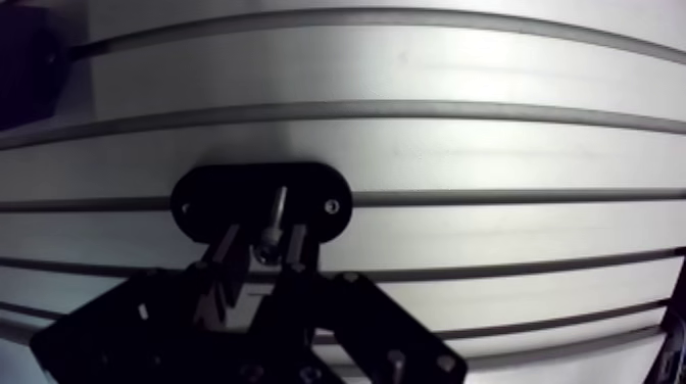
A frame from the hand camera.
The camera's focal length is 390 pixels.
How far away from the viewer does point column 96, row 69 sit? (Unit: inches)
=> 7.6 in
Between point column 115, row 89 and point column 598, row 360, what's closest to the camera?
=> Point column 115, row 89
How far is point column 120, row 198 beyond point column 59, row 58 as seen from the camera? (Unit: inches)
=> 1.9 in
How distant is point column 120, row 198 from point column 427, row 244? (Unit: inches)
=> 7.8 in
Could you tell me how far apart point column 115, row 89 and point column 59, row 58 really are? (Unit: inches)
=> 1.8 in
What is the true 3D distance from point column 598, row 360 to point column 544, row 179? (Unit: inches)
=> 6.7 in
